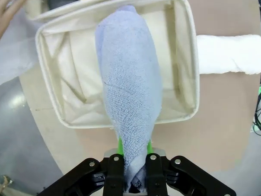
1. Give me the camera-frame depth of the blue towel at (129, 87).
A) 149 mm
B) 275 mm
A) 149 mm
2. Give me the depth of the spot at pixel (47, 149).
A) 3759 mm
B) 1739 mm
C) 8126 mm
B) 1739 mm
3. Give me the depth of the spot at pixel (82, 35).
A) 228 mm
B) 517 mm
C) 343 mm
C) 343 mm
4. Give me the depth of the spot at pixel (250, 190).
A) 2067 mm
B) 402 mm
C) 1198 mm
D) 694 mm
A) 2067 mm
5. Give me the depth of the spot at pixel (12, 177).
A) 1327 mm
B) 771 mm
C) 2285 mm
C) 2285 mm
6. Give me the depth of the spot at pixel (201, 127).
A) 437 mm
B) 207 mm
A) 437 mm
